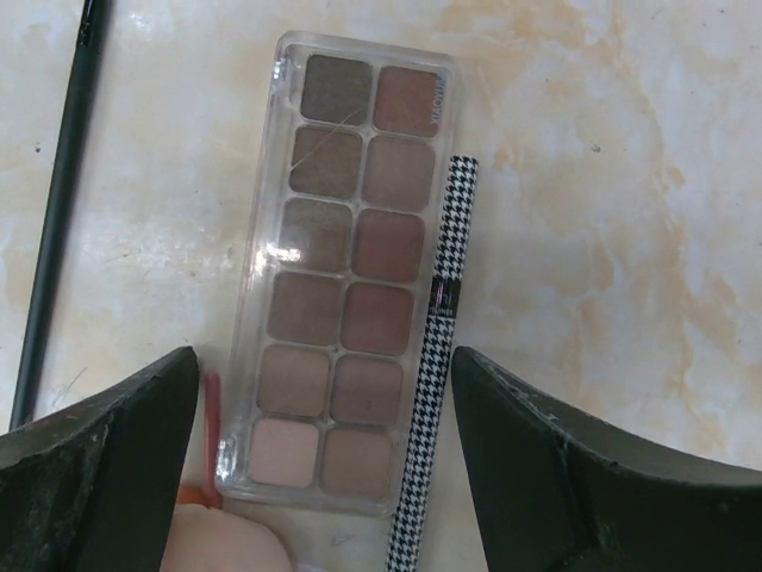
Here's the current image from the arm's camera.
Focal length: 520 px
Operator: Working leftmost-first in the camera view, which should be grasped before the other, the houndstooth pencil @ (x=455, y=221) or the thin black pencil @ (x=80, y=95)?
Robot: The thin black pencil
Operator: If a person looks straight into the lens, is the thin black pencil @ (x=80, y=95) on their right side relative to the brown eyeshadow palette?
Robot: Yes
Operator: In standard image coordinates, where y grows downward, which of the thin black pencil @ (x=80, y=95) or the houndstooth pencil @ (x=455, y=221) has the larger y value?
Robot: The houndstooth pencil
